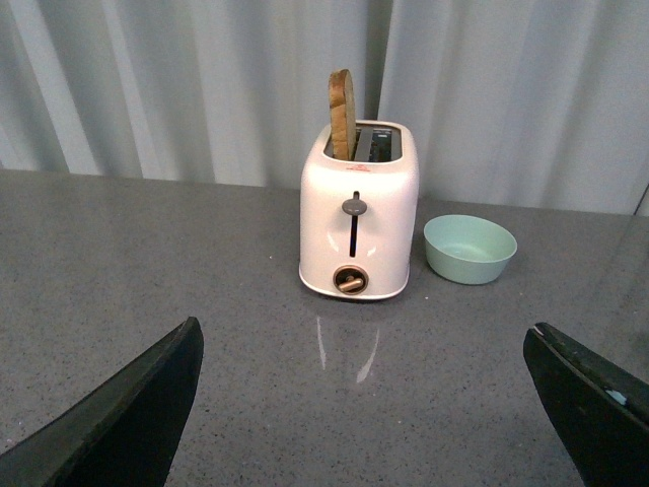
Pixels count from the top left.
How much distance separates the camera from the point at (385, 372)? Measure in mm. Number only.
396
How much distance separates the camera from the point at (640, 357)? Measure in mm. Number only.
416
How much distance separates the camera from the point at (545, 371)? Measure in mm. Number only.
93
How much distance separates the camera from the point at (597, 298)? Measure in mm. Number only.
500
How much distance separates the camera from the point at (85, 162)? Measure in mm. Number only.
804
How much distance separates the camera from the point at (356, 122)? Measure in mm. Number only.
573
